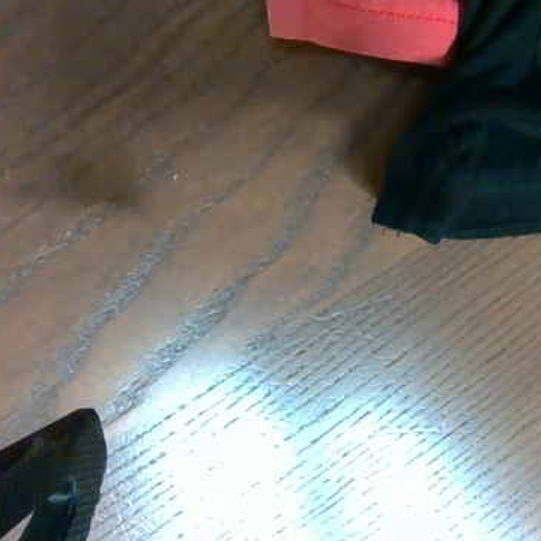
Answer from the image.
<question>How far is the coral-red garment at pixel (389, 29) laterally from where the fingertips are in mm?</question>
<answer>14 right</answer>
<question>What depth does the camera see the coral-red garment at pixel (389, 29) at in mm?</question>
<answer>140</answer>
